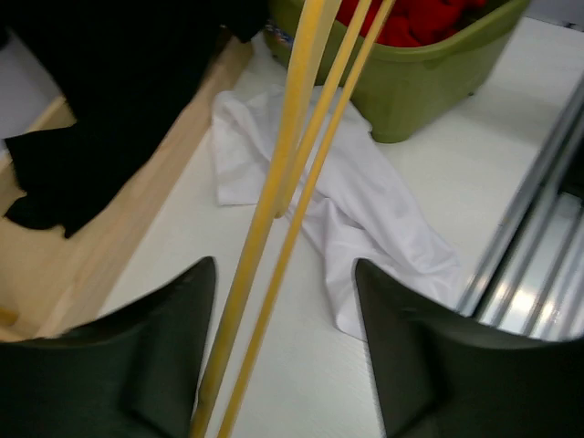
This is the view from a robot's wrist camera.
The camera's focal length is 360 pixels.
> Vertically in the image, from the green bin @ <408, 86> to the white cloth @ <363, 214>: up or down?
down
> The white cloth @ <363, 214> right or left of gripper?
right
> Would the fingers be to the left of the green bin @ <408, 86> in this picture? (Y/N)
Y
